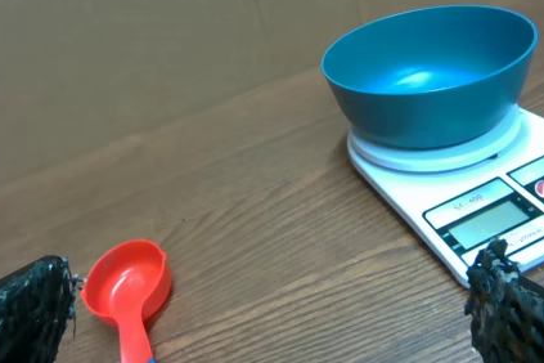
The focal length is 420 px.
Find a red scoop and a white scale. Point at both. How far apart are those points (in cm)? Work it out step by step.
Red scoop: at (126, 285), depth ≈ 33.2 cm
White scale: at (525, 189), depth ≈ 29.3 cm
Gap in the image plane ≈ 30.6 cm
Depth gap = 33.2 - 29.3 = 3.9 cm
Straight-line distance = sqrt(gap in the image plane^2 + depth gap^2) = sqrt(30.6^2 + 3.9^2) = 30.8 cm
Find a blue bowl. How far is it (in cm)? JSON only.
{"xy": [430, 72], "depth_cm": 41.7}
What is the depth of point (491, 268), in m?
0.09
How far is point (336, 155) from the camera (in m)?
0.42
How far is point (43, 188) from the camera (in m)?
0.54
